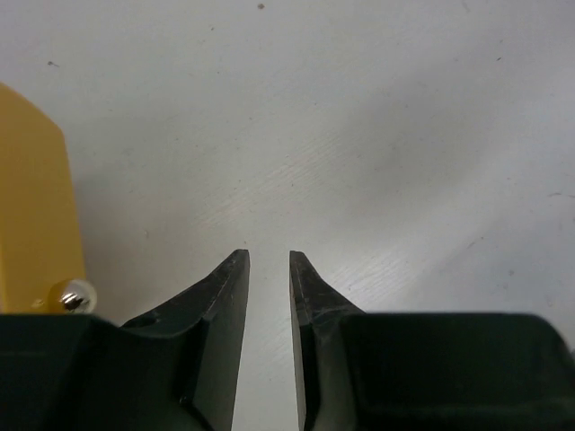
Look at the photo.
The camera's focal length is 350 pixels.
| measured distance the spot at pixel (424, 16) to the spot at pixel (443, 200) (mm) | 205 |
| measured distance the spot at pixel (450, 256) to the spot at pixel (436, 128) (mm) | 135 |
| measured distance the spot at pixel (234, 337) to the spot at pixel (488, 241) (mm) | 343 |
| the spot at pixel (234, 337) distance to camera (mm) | 119 |
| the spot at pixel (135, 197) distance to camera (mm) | 322 |
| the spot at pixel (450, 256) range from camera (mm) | 362 |
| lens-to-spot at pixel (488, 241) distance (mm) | 369 |
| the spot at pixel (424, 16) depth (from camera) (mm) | 384 |
